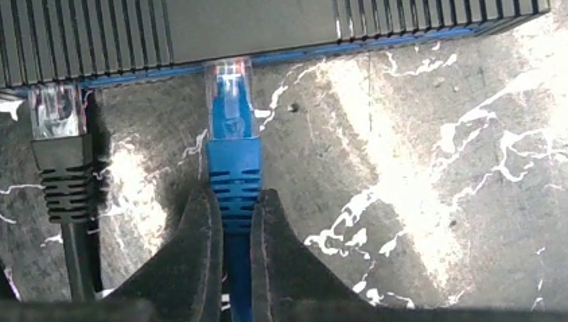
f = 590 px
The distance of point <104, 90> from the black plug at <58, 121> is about 2 cm.
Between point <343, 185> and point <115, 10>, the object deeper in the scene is point <343, 185>.
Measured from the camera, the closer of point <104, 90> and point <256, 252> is point <256, 252>.
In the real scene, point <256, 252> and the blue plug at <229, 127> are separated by 4 cm, point to point.
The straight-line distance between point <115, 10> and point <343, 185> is 8 cm.
